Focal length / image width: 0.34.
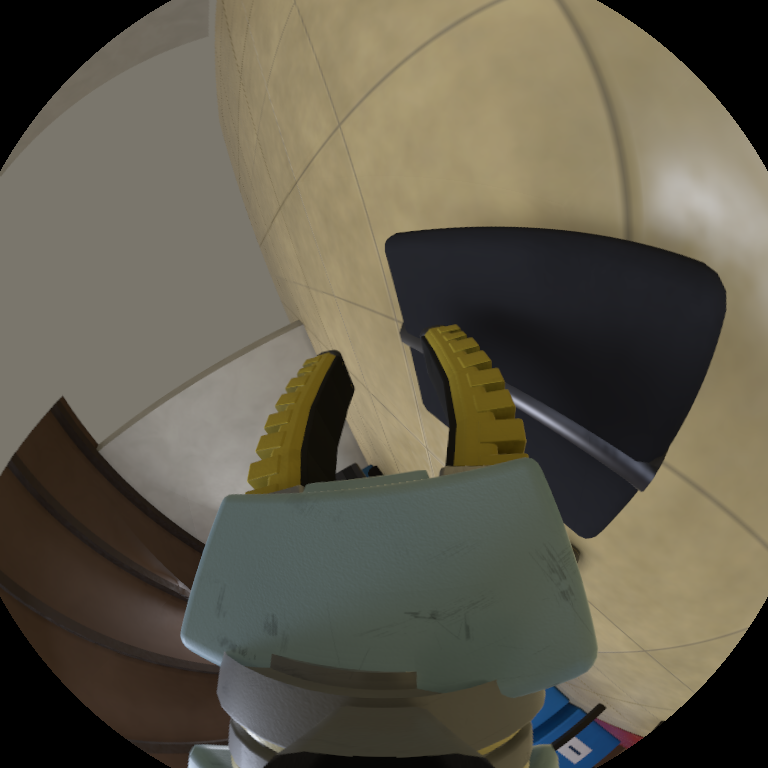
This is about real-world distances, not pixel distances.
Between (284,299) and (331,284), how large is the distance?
2671mm

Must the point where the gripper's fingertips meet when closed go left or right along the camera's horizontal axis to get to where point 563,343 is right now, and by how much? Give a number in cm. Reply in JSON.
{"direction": "right", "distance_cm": 9.1}

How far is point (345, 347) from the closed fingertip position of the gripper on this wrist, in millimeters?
1197

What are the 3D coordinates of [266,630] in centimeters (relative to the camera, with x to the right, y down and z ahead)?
(-2.1, 4.3, 2.9)

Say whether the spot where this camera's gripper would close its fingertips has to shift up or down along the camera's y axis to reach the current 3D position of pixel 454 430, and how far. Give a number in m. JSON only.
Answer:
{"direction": "down", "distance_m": 0.023}

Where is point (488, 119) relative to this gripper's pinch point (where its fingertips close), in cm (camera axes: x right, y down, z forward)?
(11.3, -27.7, 2.7)

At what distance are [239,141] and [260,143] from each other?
109.8 centimetres

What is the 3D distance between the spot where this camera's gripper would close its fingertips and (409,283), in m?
0.112

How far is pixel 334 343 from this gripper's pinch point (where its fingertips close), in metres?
1.430

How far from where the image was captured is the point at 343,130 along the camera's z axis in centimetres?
36.9

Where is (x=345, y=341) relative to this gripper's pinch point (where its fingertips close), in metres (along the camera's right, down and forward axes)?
(-0.185, -0.194, 1.106)

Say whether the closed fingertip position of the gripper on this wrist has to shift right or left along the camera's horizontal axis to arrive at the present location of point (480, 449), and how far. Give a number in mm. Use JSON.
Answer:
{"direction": "right", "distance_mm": 24}

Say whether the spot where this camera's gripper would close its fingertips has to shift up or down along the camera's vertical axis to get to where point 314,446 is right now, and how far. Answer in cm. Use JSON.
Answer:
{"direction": "down", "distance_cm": 3.2}

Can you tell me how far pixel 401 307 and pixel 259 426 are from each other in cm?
291.3

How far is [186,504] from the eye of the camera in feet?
8.469

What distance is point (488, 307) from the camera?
0.497 ft

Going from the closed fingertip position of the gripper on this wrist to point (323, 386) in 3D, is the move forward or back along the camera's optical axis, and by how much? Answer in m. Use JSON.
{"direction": "back", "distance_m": 0.025}

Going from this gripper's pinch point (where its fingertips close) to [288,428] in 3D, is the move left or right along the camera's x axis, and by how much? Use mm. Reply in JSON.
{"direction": "left", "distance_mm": 36}

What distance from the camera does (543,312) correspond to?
4.57 inches

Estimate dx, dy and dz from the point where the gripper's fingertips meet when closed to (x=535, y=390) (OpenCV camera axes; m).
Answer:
(0.094, 0.014, 0.007)
